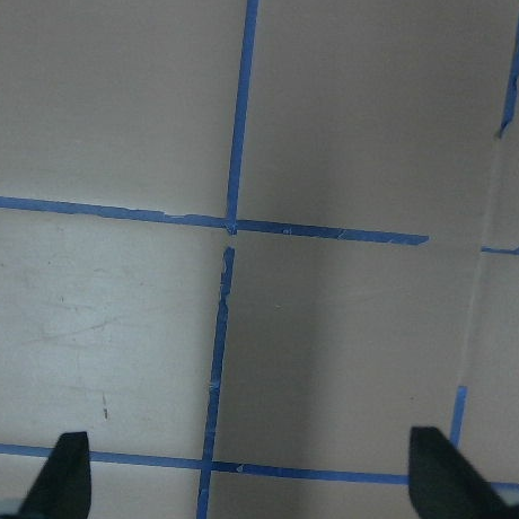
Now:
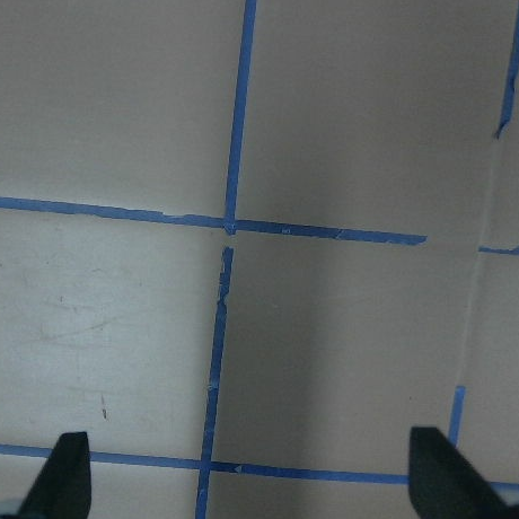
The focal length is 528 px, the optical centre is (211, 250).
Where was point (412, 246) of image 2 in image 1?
[414, 246]
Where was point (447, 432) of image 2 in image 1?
[448, 432]
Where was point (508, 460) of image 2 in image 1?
[509, 461]
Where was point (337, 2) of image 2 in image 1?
[339, 2]
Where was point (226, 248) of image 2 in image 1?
[227, 248]
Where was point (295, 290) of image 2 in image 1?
[296, 290]
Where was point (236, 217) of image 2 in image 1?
[237, 217]
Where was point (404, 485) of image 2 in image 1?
[404, 485]
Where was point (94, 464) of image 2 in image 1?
[94, 464]
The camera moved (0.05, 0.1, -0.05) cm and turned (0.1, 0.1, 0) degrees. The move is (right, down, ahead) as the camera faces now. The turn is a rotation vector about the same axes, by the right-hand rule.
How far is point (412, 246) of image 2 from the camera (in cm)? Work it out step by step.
Same point in image 1: (414, 246)
Lens distortion: small
Without the rotation = (414, 246) rotated by (-0.1, -0.1, 0) degrees = (413, 247)
Parallax in x = 413 - 412 = 1 px, too small to triangulate
Depth by eye ≈ 48.6 cm
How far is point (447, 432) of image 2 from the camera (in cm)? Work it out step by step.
Same point in image 1: (448, 432)
Lens distortion: small
Without the rotation = (448, 432) rotated by (-0.1, -0.1, 0) degrees = (447, 433)
Parallax in y = 433 - 432 = 1 px, too small to triangulate
Depth by eye ≈ 51.2 cm
